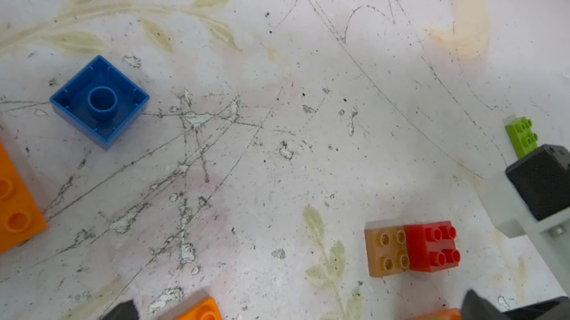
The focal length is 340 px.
<question>Suppose the frame were flipped horizontally; would the red square at (431, 239) then be leftward of the blue square at (100, 101)? Format: JSON</question>
<answer>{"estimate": "yes"}</answer>
<question>If the blue square at (100, 101) and the red square at (431, 239) are sorted by x with reverse=True, which ends up last, the blue square at (100, 101) or the red square at (431, 239)? Format: JSON</question>
<answer>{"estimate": "the blue square"}</answer>
